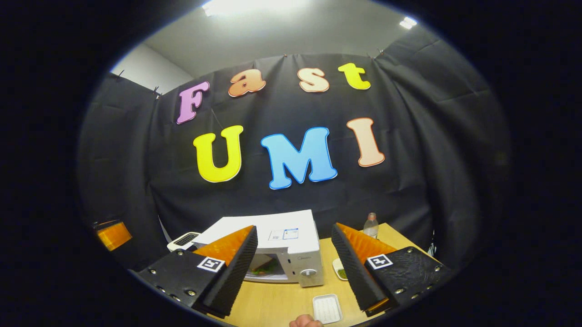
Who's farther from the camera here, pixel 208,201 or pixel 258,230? pixel 208,201
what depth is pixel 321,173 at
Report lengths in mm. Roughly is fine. 712
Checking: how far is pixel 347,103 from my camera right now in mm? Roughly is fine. 717
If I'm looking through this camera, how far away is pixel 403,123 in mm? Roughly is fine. 659
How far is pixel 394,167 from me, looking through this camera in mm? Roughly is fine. 686
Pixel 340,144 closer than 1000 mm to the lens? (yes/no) yes
